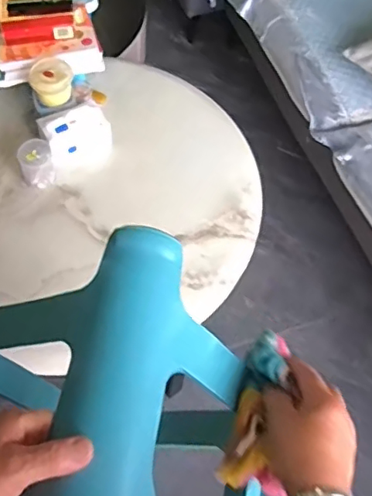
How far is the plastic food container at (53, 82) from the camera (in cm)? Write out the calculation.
Opposite edges: (50, 57), (50, 108)
Physical span ≈ 12.0 cm
Span in pixels = 108 − 57 = 51 px
Focal length ≈ 550 px
Distance = focal length × physical span / span in pixels = 550 × 12.0 / 51 = 129.4 cm
